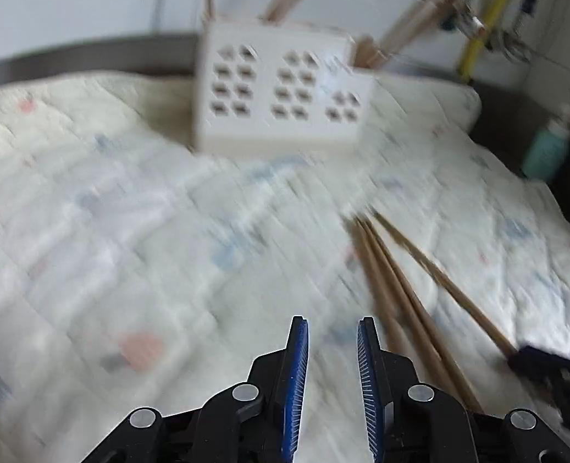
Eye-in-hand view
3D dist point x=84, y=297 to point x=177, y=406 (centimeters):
9.7
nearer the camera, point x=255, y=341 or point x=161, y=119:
point x=255, y=341
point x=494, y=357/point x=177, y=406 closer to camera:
point x=177, y=406
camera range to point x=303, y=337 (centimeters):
11.1
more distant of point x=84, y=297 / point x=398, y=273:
point x=398, y=273
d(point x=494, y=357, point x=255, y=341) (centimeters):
16.6
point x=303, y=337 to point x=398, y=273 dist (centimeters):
15.4
